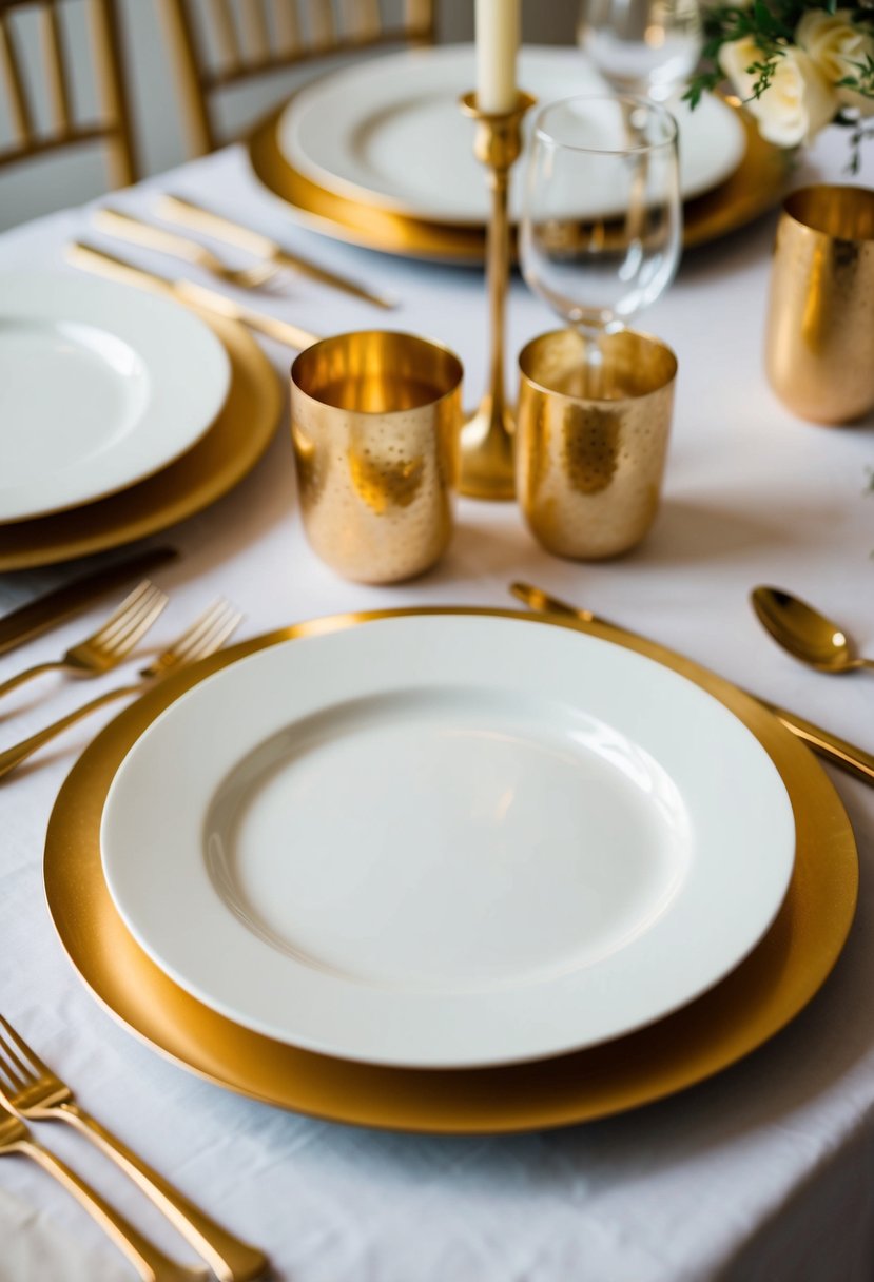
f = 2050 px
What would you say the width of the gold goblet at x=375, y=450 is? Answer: 7.5 centimetres
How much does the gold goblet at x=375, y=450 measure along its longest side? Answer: 11.9 centimetres
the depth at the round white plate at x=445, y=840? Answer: 84.4 centimetres
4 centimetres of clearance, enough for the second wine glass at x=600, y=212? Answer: No
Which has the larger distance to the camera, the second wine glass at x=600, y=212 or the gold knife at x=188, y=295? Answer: The gold knife
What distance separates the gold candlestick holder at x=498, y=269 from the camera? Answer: 106.0 centimetres
